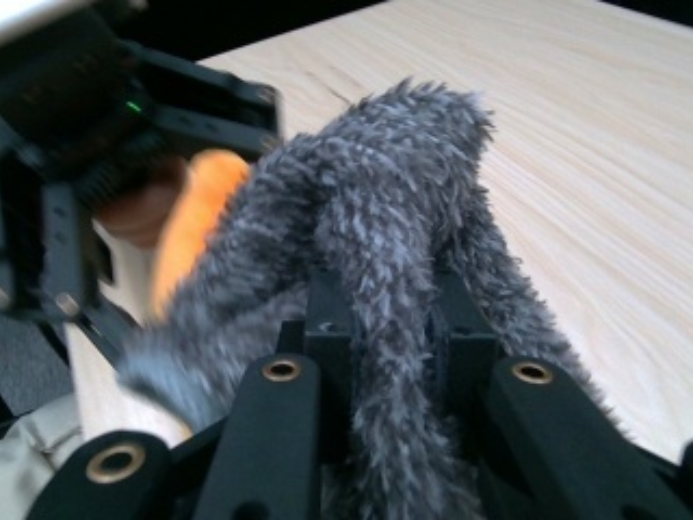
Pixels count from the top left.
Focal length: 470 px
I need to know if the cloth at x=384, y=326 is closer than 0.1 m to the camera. Yes.
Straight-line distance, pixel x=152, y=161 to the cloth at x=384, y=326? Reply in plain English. I'd say 0.139 m.
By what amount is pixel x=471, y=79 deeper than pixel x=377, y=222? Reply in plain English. I'd say 0.350 m.
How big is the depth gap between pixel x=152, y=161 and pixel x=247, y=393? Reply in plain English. by 0.116 m
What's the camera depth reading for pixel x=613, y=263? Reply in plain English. It's roughly 0.271 m from the lens.
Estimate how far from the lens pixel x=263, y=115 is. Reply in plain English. 0.184 m or so.
